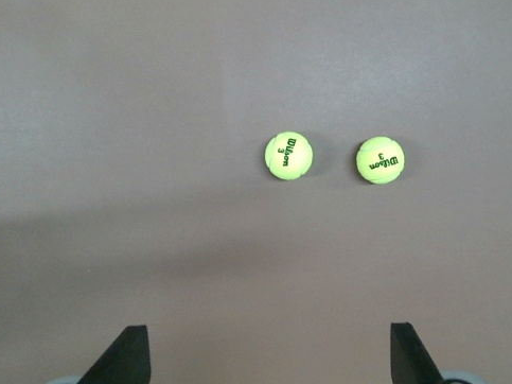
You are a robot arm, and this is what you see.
How wide do my fingers need to spread to hold the tennis ball at (x=288, y=154) (cm)? Round it. Tell me briefly.
Answer:
The physical width of the tennis ball at (x=288, y=154) comes out to 7 centimeters.
From this vantage point, how far off is the tennis ball at (x=288, y=154) (cm)? Round it. Tell me briefly.
Answer:
The tennis ball at (x=288, y=154) sits 57 centimeters from the camera.
